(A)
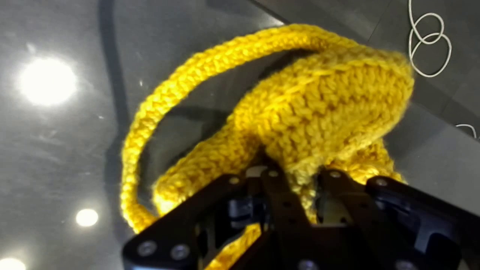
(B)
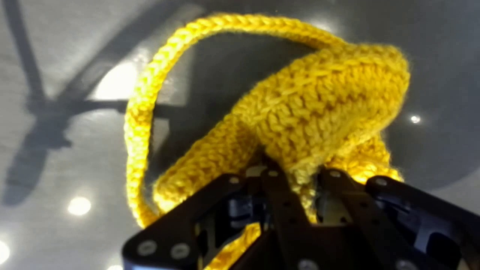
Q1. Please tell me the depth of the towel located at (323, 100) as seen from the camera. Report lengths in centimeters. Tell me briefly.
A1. Estimated at 12.6 cm.

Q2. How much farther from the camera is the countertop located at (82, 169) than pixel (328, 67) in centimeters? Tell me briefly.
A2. Something like 2.9 cm.

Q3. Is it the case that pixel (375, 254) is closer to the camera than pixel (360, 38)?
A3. yes

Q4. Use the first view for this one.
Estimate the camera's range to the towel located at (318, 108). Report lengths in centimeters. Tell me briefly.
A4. It's roughly 12.5 cm from the lens.

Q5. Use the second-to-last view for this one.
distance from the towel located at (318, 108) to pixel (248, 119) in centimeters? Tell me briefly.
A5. Close to 3.4 cm.

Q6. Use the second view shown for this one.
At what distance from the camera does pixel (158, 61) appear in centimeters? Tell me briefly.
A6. About 14.1 cm from the camera.

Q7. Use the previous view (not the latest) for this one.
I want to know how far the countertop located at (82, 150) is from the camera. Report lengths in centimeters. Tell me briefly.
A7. I'd estimate 15.0 cm.

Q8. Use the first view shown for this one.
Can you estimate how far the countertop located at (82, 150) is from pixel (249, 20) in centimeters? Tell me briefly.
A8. Roughly 11.5 cm in a straight line.

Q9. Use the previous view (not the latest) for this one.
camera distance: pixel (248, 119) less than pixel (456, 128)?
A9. yes

